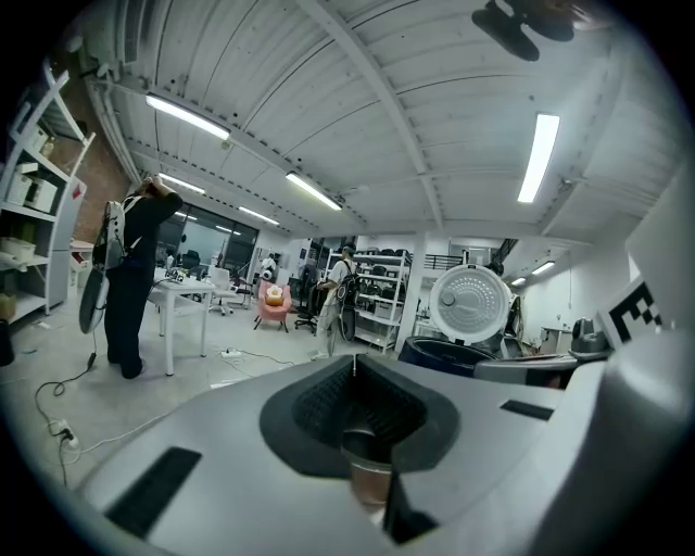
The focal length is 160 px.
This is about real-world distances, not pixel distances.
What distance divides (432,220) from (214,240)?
19.066ft

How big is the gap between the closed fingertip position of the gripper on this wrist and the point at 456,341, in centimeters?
52.2

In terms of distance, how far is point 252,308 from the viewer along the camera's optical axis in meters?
3.722

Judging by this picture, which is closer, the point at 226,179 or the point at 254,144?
the point at 254,144

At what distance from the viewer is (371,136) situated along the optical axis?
1.622 metres

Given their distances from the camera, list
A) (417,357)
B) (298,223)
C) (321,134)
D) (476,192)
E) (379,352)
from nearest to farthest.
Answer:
1. (417,357)
2. (321,134)
3. (476,192)
4. (379,352)
5. (298,223)

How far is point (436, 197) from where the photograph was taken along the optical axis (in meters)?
2.349

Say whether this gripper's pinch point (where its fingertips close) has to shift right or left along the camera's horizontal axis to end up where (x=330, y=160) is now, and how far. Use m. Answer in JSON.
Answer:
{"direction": "left", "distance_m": 0.320}

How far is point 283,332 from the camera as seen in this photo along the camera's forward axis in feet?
9.145

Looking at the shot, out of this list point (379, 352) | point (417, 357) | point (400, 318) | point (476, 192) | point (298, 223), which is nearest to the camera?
point (417, 357)

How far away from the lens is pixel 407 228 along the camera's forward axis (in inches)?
138.54

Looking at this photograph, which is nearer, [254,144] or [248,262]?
[254,144]

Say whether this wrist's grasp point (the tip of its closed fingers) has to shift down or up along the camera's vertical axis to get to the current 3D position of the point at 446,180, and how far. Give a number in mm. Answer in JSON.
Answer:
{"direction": "up", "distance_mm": 1459}

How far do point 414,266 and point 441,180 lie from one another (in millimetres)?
1745

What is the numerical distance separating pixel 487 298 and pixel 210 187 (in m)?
5.368

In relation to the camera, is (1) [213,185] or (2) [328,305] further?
(1) [213,185]

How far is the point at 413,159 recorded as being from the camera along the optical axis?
1.604 metres

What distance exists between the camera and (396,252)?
3236 millimetres

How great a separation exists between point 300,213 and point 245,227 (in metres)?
1.731

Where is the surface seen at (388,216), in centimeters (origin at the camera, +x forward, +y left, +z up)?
(360.5, -84.8, 136.5)

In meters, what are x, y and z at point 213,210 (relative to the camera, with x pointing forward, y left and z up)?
(3.747, 4.010, 1.913)

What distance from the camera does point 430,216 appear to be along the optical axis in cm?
312.3

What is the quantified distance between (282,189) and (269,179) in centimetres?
37.2

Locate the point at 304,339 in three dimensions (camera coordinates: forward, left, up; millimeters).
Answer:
(2747, 831, -1134)

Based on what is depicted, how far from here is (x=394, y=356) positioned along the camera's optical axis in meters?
2.717

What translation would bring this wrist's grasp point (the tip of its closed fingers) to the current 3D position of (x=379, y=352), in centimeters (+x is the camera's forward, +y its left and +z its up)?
(266.5, -49.9, -133.1)

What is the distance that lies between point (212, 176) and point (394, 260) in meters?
4.455
